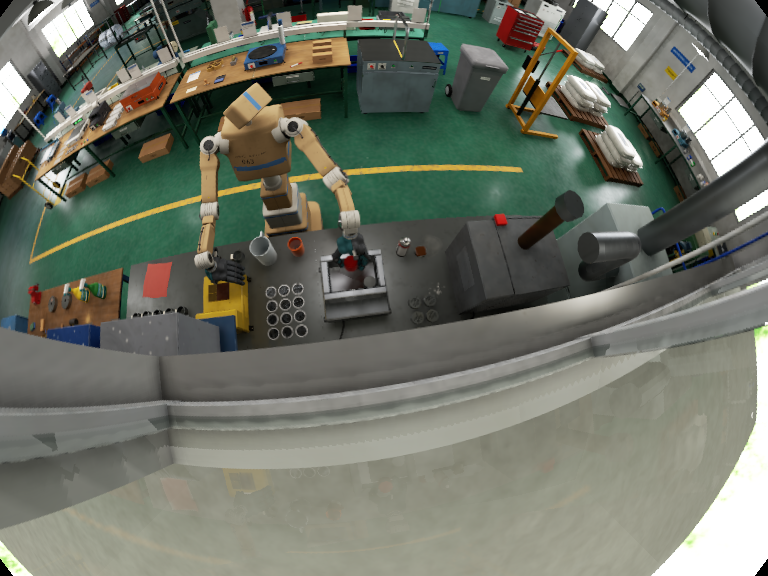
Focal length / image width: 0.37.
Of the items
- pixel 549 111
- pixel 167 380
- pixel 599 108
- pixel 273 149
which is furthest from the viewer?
pixel 599 108

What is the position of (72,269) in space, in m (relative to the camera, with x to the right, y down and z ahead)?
(-4.197, -0.249, 2.129)

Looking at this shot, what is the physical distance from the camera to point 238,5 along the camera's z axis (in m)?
2.334

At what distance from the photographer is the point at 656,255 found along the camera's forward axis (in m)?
1.260

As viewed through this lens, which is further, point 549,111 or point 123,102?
point 549,111

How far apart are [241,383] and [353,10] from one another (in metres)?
3.665

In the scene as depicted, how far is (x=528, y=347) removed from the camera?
1.493 feet

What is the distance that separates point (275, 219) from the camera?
188.0 centimetres

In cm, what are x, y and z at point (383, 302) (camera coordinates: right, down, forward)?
(-0.3, 7.5, 147.1)

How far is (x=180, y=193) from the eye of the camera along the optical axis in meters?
2.529

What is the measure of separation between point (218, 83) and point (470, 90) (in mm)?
2906

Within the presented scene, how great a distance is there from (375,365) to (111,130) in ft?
13.201

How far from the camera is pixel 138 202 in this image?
2458mm

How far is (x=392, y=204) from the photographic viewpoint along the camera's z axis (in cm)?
267.3

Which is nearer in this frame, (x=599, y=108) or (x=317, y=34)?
(x=317, y=34)

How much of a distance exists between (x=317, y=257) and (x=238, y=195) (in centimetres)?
166.6

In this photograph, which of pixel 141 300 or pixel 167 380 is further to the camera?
pixel 141 300

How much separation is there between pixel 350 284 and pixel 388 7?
704.4 cm

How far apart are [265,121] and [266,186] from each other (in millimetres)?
541

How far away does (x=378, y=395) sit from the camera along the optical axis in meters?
0.368

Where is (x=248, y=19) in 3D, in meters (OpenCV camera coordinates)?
(-2.183, -4.327, 2.702)

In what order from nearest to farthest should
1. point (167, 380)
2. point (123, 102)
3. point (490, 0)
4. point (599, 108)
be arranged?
point (167, 380) → point (123, 102) → point (599, 108) → point (490, 0)

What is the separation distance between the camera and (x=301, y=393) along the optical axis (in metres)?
0.404
